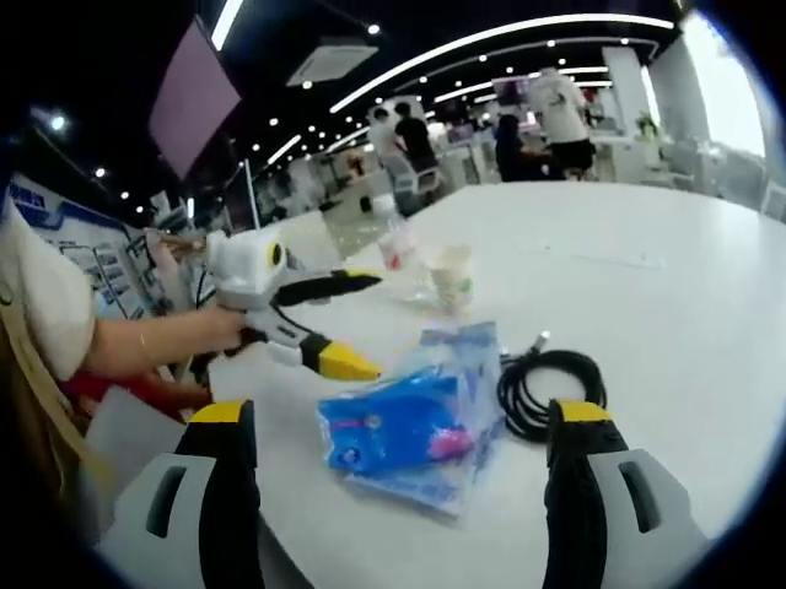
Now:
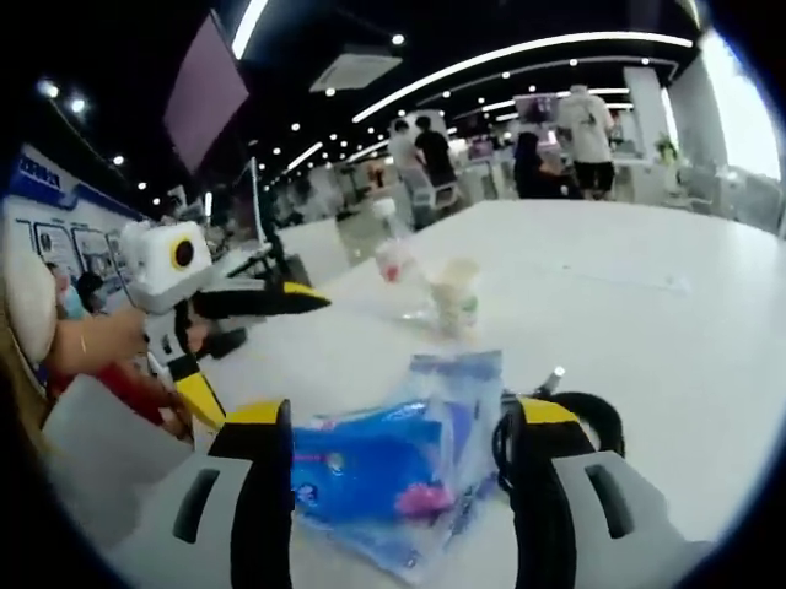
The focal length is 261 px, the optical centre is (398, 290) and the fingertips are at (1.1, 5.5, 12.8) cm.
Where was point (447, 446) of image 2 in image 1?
[464, 396]
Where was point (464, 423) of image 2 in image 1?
[473, 380]
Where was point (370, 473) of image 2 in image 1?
[403, 428]
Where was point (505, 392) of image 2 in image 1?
[501, 353]
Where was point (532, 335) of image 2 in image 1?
[520, 307]
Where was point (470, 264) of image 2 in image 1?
[464, 250]
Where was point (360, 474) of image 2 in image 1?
[395, 430]
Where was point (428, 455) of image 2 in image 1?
[448, 406]
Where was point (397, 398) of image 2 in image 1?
[412, 367]
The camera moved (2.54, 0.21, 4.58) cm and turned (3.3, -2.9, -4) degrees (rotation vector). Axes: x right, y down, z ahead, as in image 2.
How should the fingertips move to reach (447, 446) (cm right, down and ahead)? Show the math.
Match in image 1: (464, 396)
Lens distortion: too large to triangulate
Depth ≈ 14.4 cm
Right of the camera ≈ 3.2 cm
Down from the camera ≈ 10.1 cm
From the fingertips = (right, down, depth) - fingertips = (3.2, 10.1, 14.4) - (1.1, 5.5, 12.8) = (2.1, 4.6, 1.6) cm
Would closing now pinch that exact spot? no
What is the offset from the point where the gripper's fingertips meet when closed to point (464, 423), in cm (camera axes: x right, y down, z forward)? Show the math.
Match in image 1: (473, 380)
Lens distortion: too large to triangulate
Depth ≈ 19.4 cm
Right of the camera ≈ 5.6 cm
Down from the camera ≈ 11.3 cm
From the fingertips = (right, down, depth) - fingertips = (5.6, 11.3, 19.4) - (1.1, 5.5, 12.8) = (4.5, 5.8, 6.6) cm
Would closing now pinch that exact spot? no
